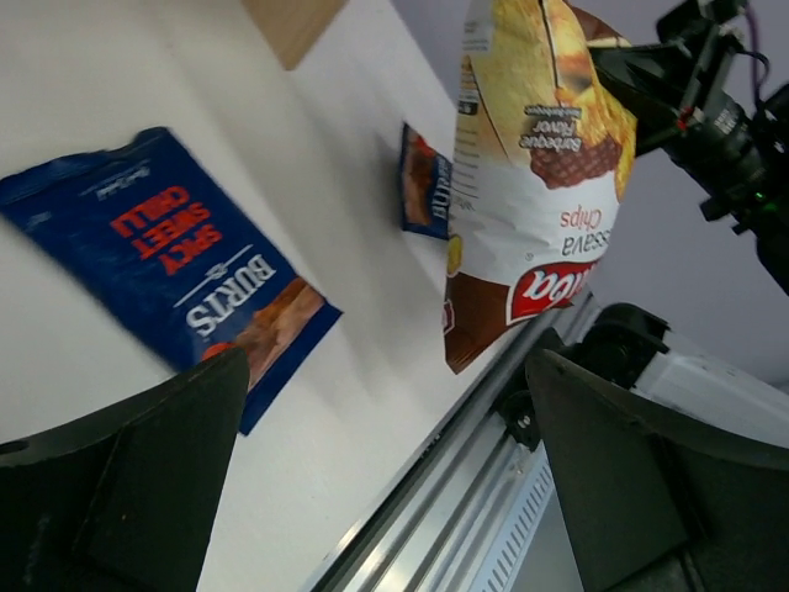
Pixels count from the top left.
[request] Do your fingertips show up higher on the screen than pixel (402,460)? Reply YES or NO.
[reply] YES.
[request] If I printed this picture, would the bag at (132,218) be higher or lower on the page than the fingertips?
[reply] Higher.
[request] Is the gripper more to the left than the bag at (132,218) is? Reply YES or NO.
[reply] NO
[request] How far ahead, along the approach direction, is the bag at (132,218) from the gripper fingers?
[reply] 6 inches forward.
